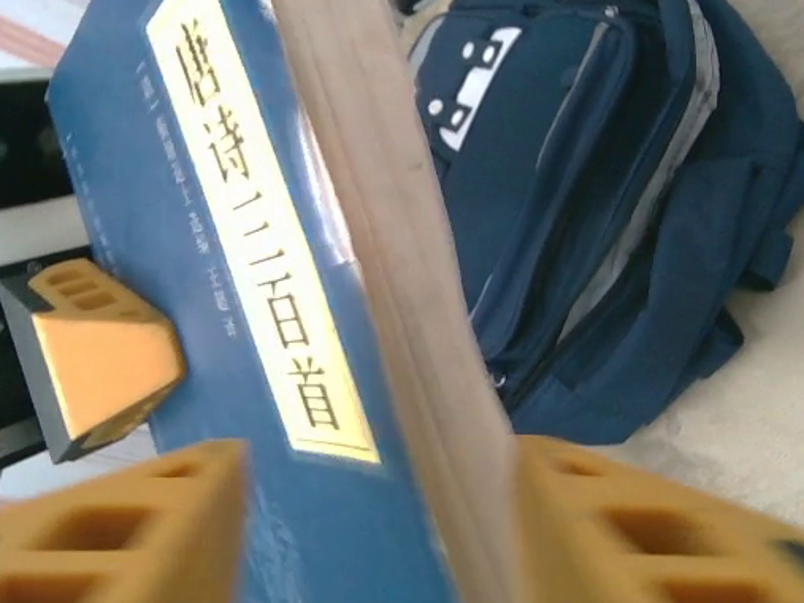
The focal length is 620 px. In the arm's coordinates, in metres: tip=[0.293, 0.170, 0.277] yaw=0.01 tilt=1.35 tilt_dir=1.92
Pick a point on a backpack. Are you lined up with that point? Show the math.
Backpack: pixel (587, 149)
Where the gripper would land, going straight down: right of the image
Offset right in the image: about -0.053 m
Offset up in the image: about 0.236 m
Image right, in the arm's axes = (cos(yaw), sin(yaw)) = (cos(0.01), sin(0.01)) = (1.000, 0.010)
Image up, in the arm's axes = (-sin(yaw), cos(yaw)) = (-0.010, 1.000)
Move = offset right * image right + offset up * image up = -0.053 * (1.000, 0.010) + 0.236 * (-0.010, 1.000) = (-0.055, 0.235) m
New position = tip + move = (0.293, 0.170) + (-0.055, 0.235) = (0.238, 0.405) m
Distance to move = sqrt((-0.055)^2 + 0.235^2) = 0.241 m
Lined up (within 0.02 m)? 0.241 >= 0.02, so no
